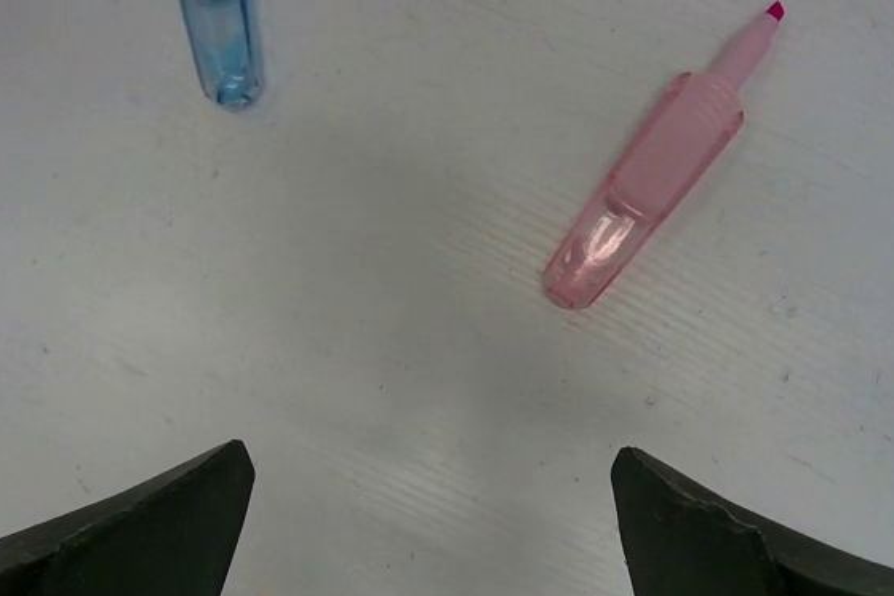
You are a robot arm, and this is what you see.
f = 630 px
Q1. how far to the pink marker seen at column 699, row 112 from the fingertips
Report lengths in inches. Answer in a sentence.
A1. The gap between the jaw tips and the pink marker seen at column 699, row 112 is about 5.8 inches.

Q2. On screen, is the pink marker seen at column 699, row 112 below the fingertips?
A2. No.

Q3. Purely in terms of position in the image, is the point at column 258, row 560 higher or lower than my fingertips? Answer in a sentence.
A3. The point at column 258, row 560 is lower in the image.

